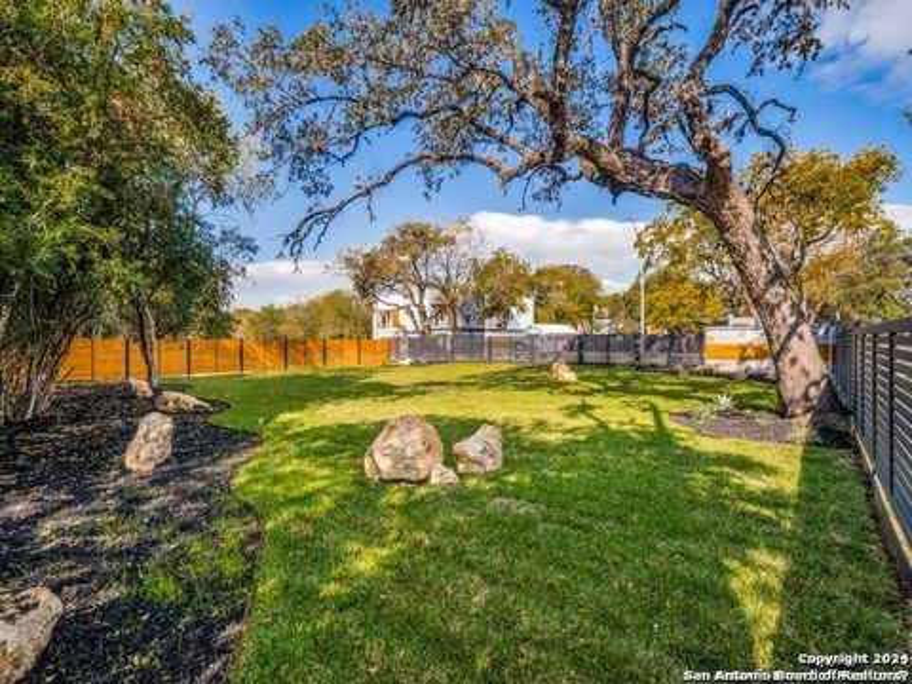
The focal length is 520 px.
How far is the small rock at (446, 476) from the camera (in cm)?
439.5
